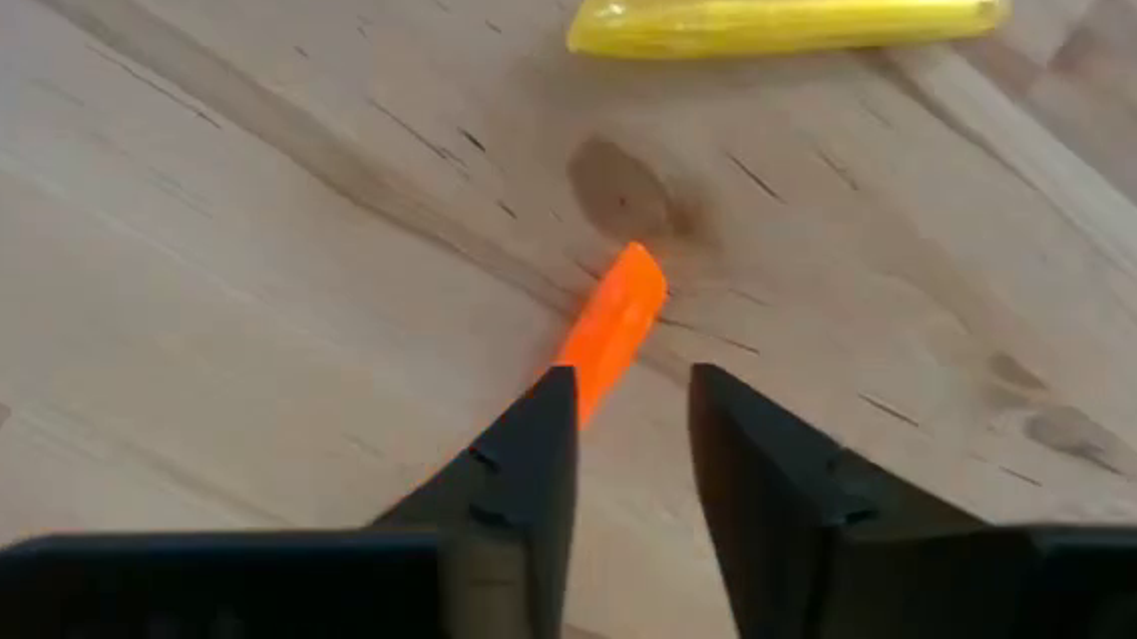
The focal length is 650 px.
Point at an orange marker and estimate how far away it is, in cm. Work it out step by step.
Pixel: (612, 319)
Edges: (578, 317), (636, 352)
Size in the image = sqrt((636 - 578)**2 + (352 - 317)**2) = 68 px
Physical size ~ 1.5 cm
Depth = focal length * physical size / size in the image = 650 * 1.5 / 68 = 14.3 cm
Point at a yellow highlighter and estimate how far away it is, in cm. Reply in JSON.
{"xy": [787, 15], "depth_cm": 12.6}
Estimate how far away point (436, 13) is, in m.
0.127
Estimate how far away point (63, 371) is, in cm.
13.9
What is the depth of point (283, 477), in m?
0.149
